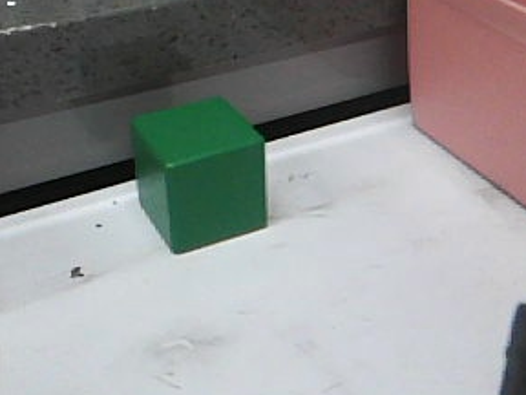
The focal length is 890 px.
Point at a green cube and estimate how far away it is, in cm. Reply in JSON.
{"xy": [196, 150], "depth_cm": 39.4}
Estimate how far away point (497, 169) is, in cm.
43.4
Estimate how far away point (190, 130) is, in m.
0.409
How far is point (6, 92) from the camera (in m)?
0.409
